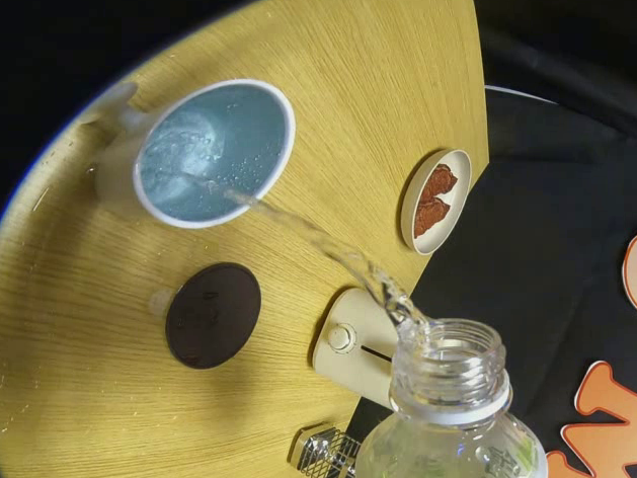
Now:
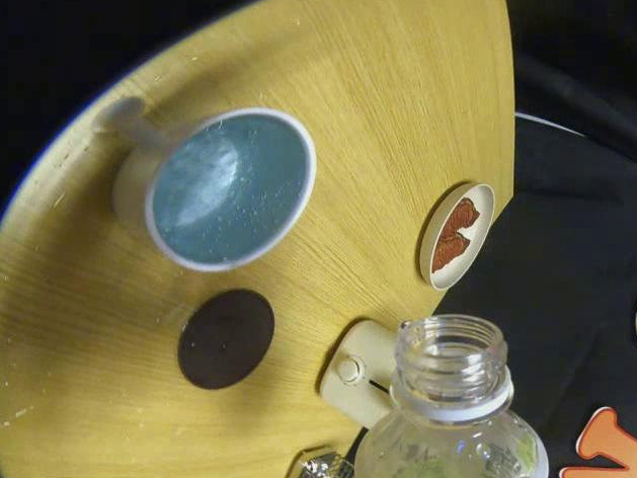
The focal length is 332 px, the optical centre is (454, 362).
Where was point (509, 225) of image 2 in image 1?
[487, 189]
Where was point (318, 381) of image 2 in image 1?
[310, 353]
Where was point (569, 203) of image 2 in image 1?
[545, 165]
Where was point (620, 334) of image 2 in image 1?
[607, 289]
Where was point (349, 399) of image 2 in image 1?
[343, 368]
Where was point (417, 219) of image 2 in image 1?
[395, 186]
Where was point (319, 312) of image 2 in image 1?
[305, 282]
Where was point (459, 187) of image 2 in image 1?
[434, 154]
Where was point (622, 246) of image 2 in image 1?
[602, 205]
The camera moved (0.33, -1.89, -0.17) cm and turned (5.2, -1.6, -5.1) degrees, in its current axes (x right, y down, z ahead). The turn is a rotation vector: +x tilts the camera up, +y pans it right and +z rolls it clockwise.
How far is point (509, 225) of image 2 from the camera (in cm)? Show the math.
Same point in image 1: (487, 189)
Lens distortion: too large to triangulate
Estimated depth ≈ 72.1 cm
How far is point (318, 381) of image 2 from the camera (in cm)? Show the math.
Same point in image 1: (310, 353)
Lens distortion: too large to triangulate
Estimated depth ≈ 40.7 cm
